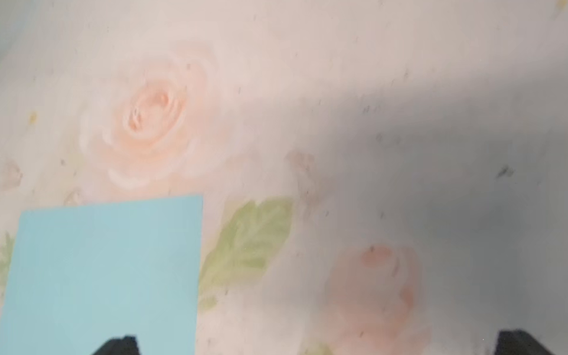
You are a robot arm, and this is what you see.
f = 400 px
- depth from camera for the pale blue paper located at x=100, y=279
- 22.1 cm.
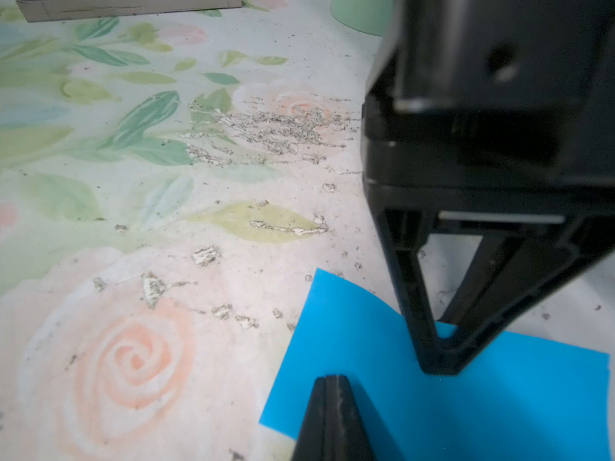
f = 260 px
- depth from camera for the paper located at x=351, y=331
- 11.0 cm.
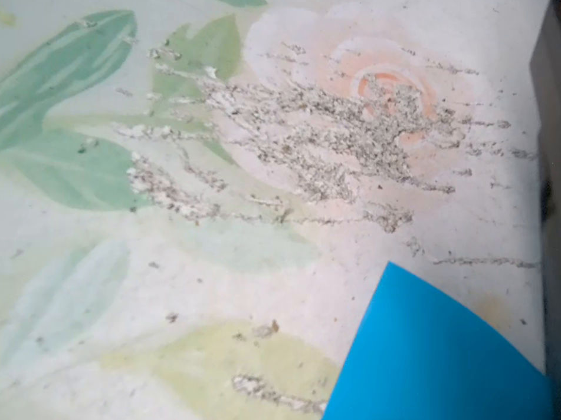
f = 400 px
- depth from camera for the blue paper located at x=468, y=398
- 9.9 cm.
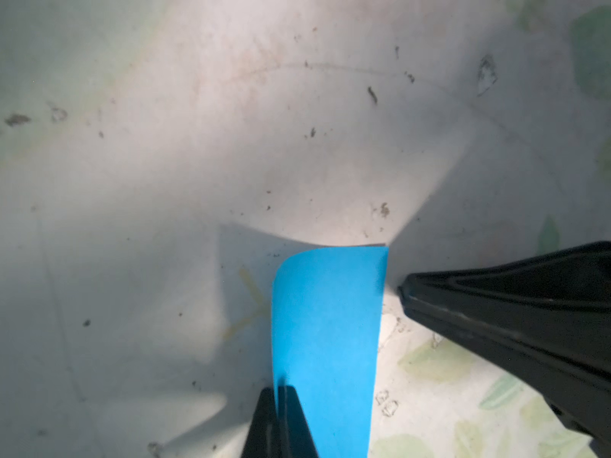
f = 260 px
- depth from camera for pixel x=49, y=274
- 6.1 cm.
